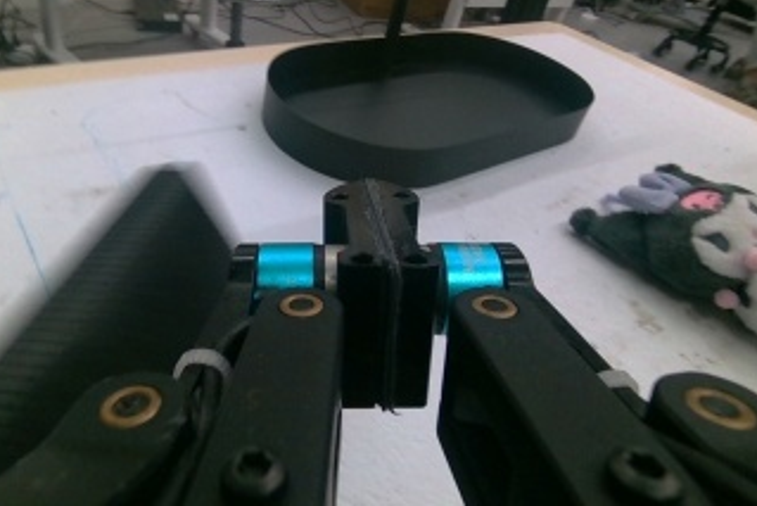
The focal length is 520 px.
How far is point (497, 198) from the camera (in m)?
0.331
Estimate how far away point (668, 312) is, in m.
0.273
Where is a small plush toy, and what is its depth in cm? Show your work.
Position in the image: (684, 226)
Edges: (691, 296), (748, 192)
Span in the image = sqrt((748 - 691)**2 + (296 - 192)**2) = 119 px
Real span ~ 6.1 cm
Distance from the camera = focal length * real span / span in the image = 520 * 6.1 / 119 = 26.7 cm
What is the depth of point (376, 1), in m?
2.580
